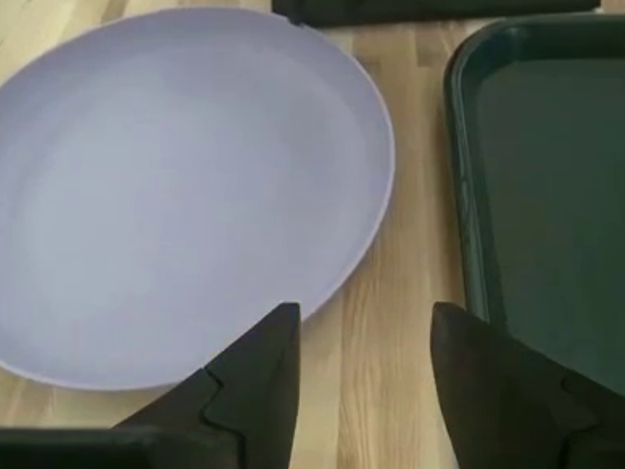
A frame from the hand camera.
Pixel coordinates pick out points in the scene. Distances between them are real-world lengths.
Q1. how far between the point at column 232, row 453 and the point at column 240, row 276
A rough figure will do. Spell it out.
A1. Two hundred twenty millimetres

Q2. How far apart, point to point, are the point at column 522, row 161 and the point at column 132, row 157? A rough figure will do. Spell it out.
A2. Two hundred thirty-one millimetres

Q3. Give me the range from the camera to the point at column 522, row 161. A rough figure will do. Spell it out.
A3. Two hundred ninety-seven millimetres

